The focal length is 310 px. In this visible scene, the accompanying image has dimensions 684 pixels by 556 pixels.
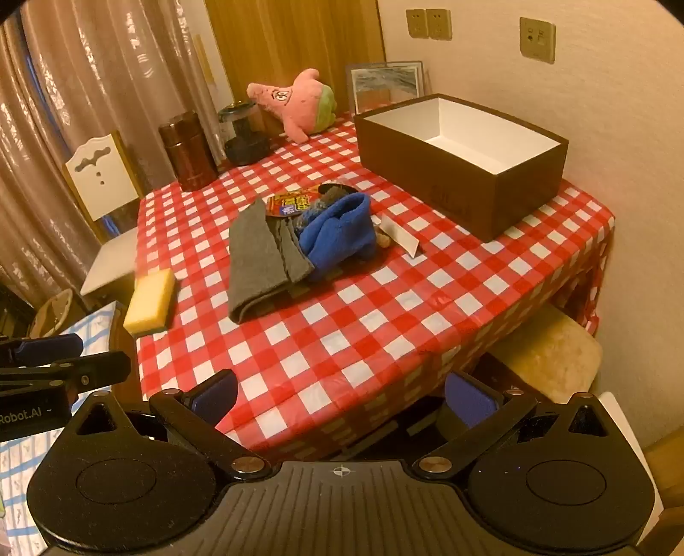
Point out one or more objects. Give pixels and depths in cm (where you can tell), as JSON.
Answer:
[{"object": "red checked tablecloth", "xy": [363, 325], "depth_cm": 38.5}, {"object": "colourful snack packet", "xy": [293, 202], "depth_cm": 51.9}, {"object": "yellow sponge", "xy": [151, 301], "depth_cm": 43.0}, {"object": "folded grey cloth", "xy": [261, 266], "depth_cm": 41.9}, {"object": "empty brown box", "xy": [462, 159]}, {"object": "cushioned stool", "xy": [552, 355], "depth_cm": 50.3}]

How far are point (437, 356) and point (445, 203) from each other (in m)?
0.26

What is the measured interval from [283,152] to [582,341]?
0.83 meters

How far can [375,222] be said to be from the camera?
51.3cm

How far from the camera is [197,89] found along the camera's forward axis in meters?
1.25

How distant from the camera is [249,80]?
2.314 ft

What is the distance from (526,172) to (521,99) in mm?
308

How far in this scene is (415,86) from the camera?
726 millimetres

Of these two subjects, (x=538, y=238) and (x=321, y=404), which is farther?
(x=538, y=238)

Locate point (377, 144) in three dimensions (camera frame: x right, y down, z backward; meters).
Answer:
(0.067, -0.281, -0.544)

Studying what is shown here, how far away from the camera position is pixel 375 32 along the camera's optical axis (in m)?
0.74

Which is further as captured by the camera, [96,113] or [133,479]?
[96,113]

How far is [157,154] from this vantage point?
1382mm

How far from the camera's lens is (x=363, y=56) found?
792 millimetres

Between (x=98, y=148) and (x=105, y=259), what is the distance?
549 mm

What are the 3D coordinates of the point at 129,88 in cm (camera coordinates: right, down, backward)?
(-105.3, -103.0, -107.1)

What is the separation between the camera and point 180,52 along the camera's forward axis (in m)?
1.09

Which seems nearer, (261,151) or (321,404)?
(321,404)
